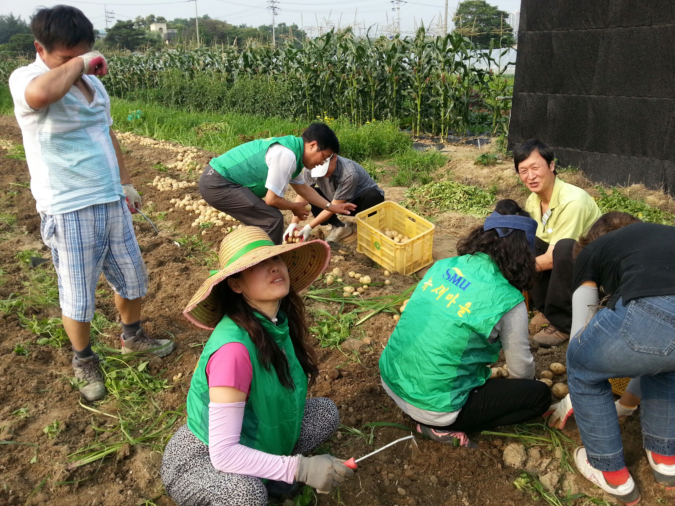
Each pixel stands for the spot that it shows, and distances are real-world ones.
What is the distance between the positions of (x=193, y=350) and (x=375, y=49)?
703cm

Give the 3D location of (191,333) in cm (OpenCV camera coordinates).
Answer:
(-97, 54, 330)

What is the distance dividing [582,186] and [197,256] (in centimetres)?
416

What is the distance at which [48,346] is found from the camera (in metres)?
3.10

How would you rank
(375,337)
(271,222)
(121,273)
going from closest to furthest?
(121,273) → (375,337) → (271,222)

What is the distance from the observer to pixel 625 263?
179 cm

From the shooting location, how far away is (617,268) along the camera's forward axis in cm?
184

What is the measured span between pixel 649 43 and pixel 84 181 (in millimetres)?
5074

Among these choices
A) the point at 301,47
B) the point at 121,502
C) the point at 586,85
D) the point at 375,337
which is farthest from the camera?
the point at 301,47

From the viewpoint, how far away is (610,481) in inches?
80.6

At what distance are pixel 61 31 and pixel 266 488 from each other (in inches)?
82.5

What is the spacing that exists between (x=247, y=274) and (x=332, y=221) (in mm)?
2965

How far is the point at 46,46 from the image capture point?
2.19m

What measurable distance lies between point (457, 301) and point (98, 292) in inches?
114

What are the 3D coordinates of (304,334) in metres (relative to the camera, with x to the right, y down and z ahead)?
(-0.14, 0.34, 2.08)

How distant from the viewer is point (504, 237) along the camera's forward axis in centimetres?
206

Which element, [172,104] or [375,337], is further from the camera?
[172,104]

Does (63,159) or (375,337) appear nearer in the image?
(63,159)

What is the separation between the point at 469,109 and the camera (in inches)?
320

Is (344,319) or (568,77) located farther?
(568,77)

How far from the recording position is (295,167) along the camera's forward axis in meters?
3.63

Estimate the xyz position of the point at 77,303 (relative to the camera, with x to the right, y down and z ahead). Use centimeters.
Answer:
(-132, 26, 252)

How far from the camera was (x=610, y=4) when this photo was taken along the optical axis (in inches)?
195
